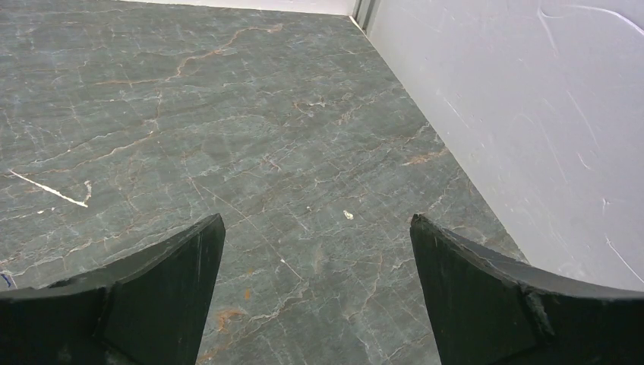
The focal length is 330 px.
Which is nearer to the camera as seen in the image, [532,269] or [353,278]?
[532,269]

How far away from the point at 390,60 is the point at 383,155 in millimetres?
228

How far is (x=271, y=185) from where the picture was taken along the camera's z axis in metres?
0.285

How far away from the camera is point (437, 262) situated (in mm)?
115

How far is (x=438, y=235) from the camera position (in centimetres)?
11.5

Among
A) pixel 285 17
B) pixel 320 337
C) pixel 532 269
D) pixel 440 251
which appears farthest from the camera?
pixel 285 17

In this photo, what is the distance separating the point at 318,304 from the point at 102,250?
15.2 centimetres

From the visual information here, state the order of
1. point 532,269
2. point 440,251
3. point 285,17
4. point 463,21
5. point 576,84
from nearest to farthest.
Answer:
point 532,269, point 440,251, point 576,84, point 463,21, point 285,17

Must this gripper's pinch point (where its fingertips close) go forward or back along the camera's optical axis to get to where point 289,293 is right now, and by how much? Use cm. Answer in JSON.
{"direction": "forward", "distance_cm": 7.8}

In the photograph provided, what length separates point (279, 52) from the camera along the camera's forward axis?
424 mm

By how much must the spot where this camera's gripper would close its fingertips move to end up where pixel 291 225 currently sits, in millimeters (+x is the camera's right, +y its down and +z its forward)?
(-22, 17, 114)

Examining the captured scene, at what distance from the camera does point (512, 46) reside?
31.7 centimetres

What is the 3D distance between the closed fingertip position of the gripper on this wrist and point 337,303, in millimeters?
106

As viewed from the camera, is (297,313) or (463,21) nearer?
(297,313)

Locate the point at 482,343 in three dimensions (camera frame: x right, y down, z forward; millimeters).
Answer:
(42, 41, 84)

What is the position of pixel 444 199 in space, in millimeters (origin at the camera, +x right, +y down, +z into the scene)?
(120, 15, 316)

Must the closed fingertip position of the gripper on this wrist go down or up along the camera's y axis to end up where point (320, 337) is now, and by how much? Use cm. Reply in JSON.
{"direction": "down", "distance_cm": 8.3}

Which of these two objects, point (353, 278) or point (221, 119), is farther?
point (221, 119)

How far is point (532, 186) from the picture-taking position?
31.6 centimetres

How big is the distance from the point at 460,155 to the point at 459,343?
330 millimetres

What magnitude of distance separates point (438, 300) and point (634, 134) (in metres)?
0.237

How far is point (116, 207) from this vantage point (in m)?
0.242

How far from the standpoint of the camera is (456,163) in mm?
355

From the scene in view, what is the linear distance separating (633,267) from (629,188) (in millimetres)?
64

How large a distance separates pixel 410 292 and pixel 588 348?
0.200 metres

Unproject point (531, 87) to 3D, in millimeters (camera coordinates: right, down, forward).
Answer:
(199, -91, 306)

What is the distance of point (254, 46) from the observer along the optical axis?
422 mm
